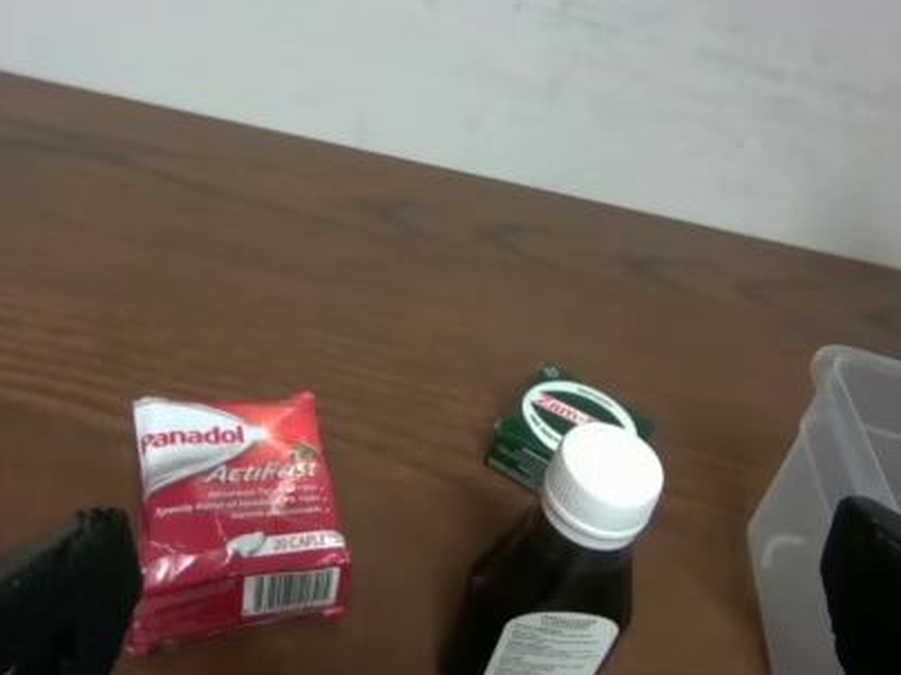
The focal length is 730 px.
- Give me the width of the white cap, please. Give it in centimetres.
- Approximately 2.8cm.
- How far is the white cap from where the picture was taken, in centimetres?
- Roughly 19.5cm from the viewpoint.
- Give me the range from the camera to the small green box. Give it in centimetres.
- I'd say 34.8cm.
